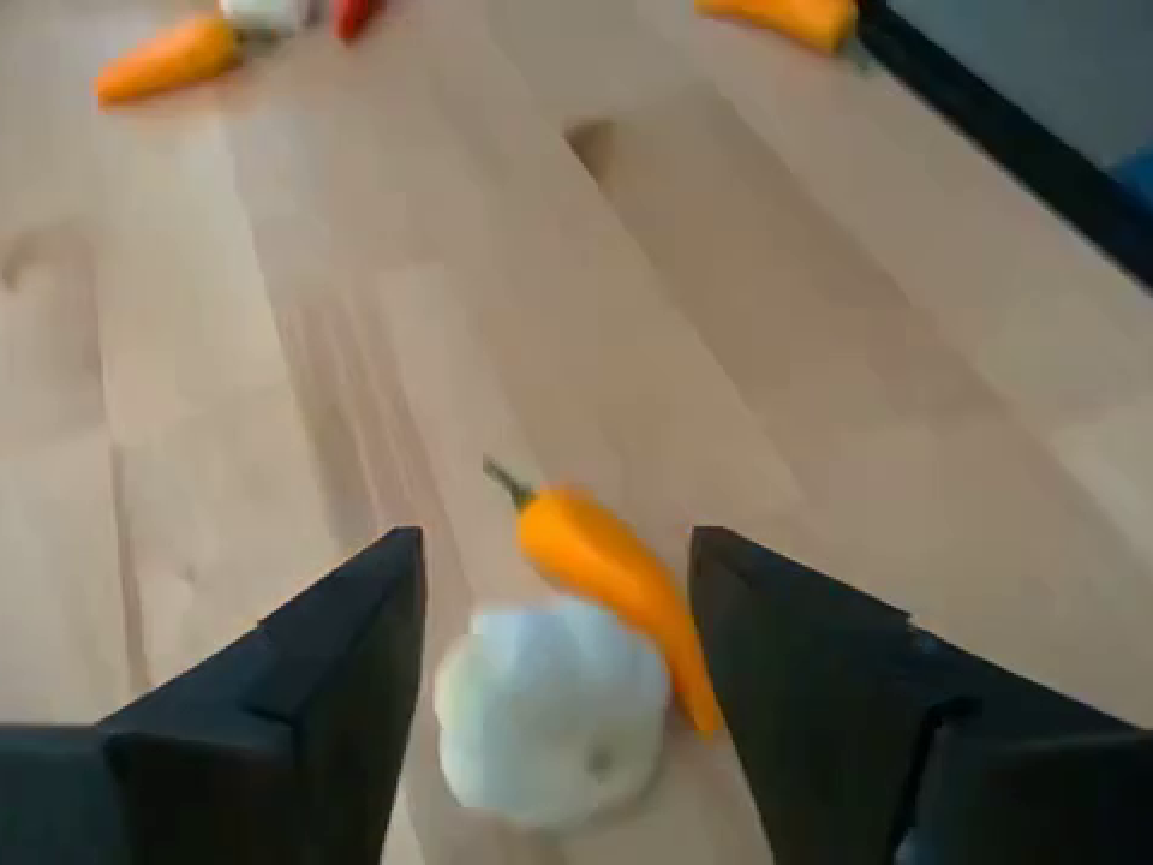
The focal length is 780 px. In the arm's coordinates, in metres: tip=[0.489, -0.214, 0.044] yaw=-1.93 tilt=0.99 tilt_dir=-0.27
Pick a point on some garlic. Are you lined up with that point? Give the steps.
Garlic: at (548, 681)
Spot straight below the gripper: (567, 613)
Offset right in the picture ~ -0.003 m
Offset up in the picture ~ -0.011 m
Picture right, in the arm's axes = (cos(yaw), sin(yaw)) = (cos(-1.93), sin(-1.93)) = (-0.352, -0.936)
Picture up, in the arm's axes = (-sin(yaw), cos(yaw)) = (0.936, -0.352)
Move = offset right * picture right + offset up * picture up = -0.003 * (-0.352, -0.936) + (-0.011) * (0.936, -0.352) = (-0.009, 0.007) m
Target = tip + move = (0.489, -0.214) + (-0.009, 0.007) = (0.480, -0.207) m
Length of the move = sqrt((-0.009)**2 + 0.007**2) = 0.011 m
Lined up (within 0.02 m)? 0.011 < 0.02, so yes
